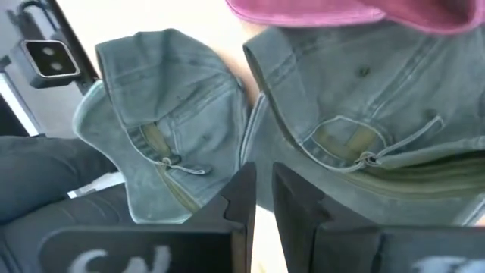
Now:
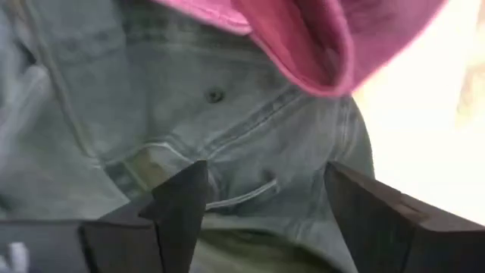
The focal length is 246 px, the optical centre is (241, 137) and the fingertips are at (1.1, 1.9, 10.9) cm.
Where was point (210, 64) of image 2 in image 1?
[353, 51]
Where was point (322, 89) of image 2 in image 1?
[458, 27]
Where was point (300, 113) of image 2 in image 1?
[443, 54]
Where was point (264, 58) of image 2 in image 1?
[397, 28]
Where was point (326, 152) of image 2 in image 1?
[482, 75]
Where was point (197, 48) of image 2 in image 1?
[341, 44]
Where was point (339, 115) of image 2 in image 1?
[483, 41]
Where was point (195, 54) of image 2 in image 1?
[340, 49]
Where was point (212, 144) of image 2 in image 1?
[374, 104]
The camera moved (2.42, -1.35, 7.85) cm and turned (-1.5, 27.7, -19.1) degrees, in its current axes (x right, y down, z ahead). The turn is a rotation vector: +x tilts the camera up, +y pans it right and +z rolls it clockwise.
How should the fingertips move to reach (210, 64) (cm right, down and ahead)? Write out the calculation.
In image 1: (353, 51)
Lens distortion: small
With the camera's turn undone = (353, 51) rotated by (1.5, -27.7, 19.1) degrees = (250, 72)
Disparity in x = 250 − 210 = 40 px
Pixels from centre = 250 − 241 = 9 px
Depth = (focal length × move right − pixels from centre × move ahead) ÷ disparity = (246 × 2.42 − 9 × 7.85) ÷ 40 = (595.32 − 70.65) ÷ 40 = 524.67 ÷ 40 = 13.1 cm
Right of the camera = (x − centre x) × depth ÷ focal length = (210 − 241) × 13.1 ÷ 246 = -1.7 cm
Down from the camera = (y − centre y) × depth ÷ focal length = (64 − 137) × 13.1 ÷ 246 = -3.9 cm
Offset = (right, down, depth) − fingertips = (-1.7, -3.9, 13.1) − (1.1, 1.9, 10.9) = (-2.8, -5.8, 2.2) cm
If I closed now, would that point be between the fingertips? no
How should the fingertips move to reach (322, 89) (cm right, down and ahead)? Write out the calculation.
In image 1: (458, 27)
Lens distortion: small
With the camera's turn undone = (458, 27) rotated by (1.5, -27.7, 19.1) degrees = (321, 90)
Disparity in x = 321 − 322 = -1 px, too small to triangulate
Depth ≈ 12.4 cm
Right of the camera = (x − centre x) × depth ÷ focal length = (322 − 241) × 12.4 ÷ 246 = 4.1 cm
Down from the camera = (y − centre y) × depth ÷ focal length = (89 − 137) × 12.4 ÷ 246 = -2.4 cm
Offset = (right, down, depth) − fingertips = (4.1, -2.4, 12.4) − (1.1, 1.9, 10.9) = (3.0, -4.3, 1.5) cm
If I closed now, would that point be between the fingertips? no
